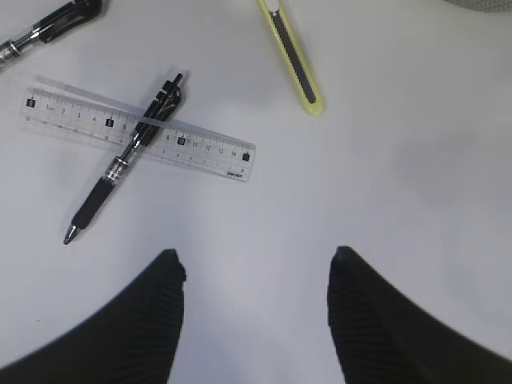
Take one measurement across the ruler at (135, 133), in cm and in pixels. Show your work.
True size ≈ 16.1 cm
Endpoints: (22, 106), (253, 161)
Size in pixels = sqrt((253 - 22)^2 + (161 - 106)^2) = 237 px
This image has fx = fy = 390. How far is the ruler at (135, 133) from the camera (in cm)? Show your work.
Distance from the camera = focal length * true size / size in pixels = 390 * 16.1 / 237 = 26.5 cm
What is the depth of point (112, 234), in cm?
29.4
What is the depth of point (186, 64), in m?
0.290
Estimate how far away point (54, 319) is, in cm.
29.5
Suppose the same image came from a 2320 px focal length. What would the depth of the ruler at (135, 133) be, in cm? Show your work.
Distance from the camera = focal length * true size / size in pixels = 2320 * 16.1 / 237 = 157.6 cm
